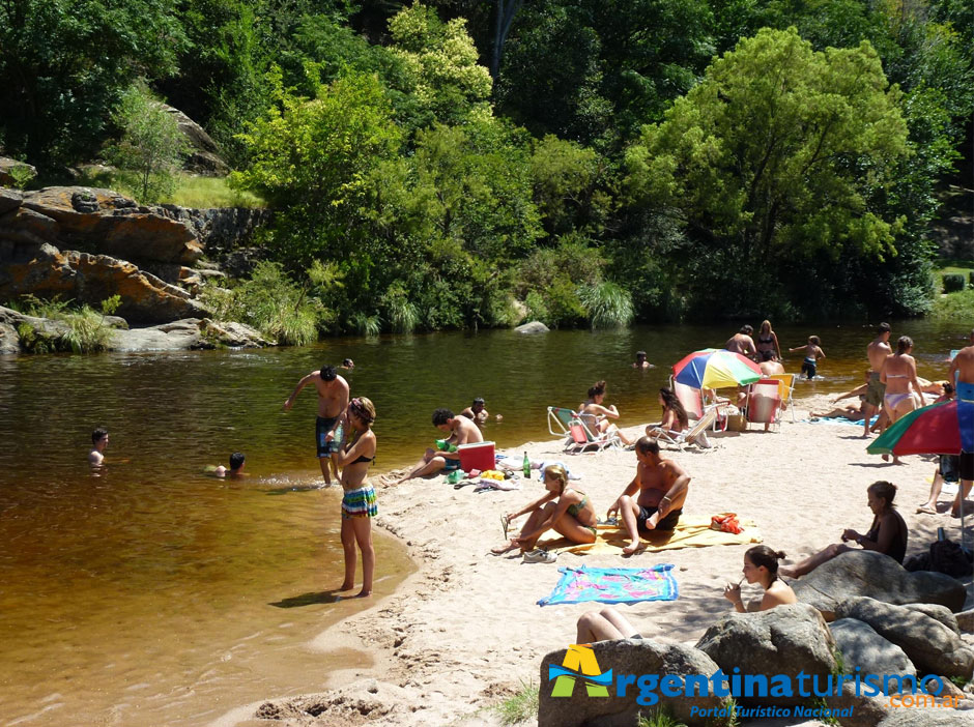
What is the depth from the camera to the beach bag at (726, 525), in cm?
930.5
